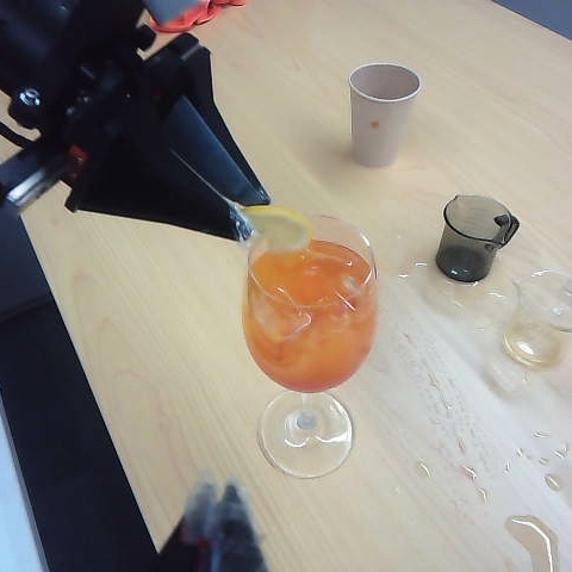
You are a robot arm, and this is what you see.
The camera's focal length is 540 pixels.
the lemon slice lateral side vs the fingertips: right
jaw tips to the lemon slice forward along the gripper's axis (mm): 187
